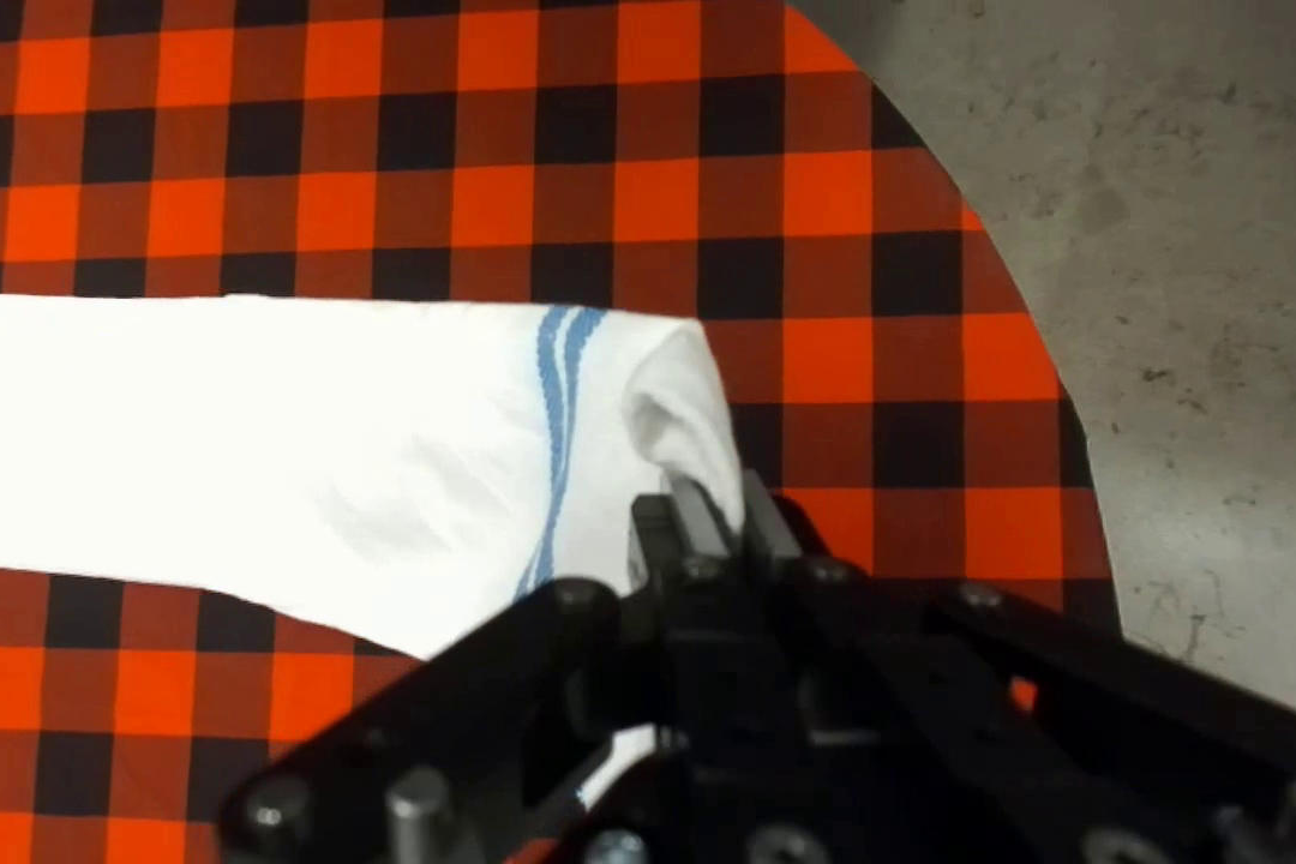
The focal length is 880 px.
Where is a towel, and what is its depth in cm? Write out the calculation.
Location: (162, 433)
Opposite edges: (252, 601), (264, 296)
Size in the image = √((264 − 252)² + (601 − 296)²) = 305 px
Physical size ≈ 15.2 cm
Distance = focal length × physical size ÷ size in the image = 880 × 15.2 ÷ 305 = 43.9 cm
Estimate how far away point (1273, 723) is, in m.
0.097
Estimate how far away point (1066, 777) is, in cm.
8.1
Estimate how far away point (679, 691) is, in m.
0.095
